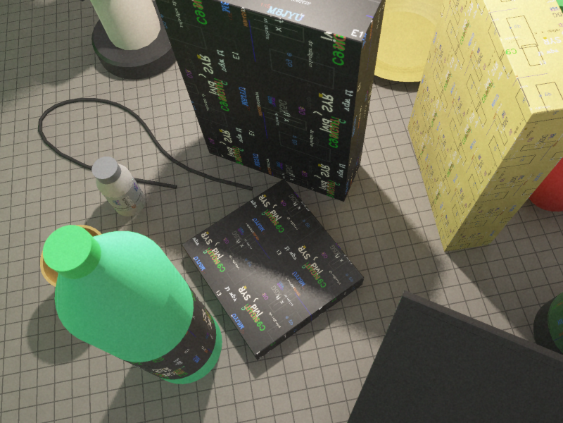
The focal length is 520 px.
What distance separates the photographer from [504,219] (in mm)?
554

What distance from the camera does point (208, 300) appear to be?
2.021 feet

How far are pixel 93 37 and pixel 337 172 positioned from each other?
432 millimetres

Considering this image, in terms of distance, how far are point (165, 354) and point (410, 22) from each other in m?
0.604

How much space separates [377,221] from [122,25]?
433 millimetres

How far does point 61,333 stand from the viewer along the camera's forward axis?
2.000ft

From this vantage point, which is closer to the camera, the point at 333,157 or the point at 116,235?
the point at 116,235

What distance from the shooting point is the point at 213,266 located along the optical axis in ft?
1.977

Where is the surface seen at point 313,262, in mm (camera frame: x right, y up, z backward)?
(37, -59, -597)

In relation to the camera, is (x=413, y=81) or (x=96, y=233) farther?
(x=413, y=81)

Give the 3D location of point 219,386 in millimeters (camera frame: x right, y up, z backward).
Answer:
(-69, -195, -574)

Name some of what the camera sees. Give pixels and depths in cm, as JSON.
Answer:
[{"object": "bottle", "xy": [118, 186], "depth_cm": 61.0}, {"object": "box", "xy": [272, 267], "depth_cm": 59.8}]

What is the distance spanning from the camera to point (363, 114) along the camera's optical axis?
547mm

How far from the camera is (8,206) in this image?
0.687 meters

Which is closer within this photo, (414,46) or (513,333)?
(513,333)

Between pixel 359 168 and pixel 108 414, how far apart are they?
422 mm

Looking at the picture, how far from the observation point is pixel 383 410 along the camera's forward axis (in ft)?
1.649

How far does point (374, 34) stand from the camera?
1.438 feet
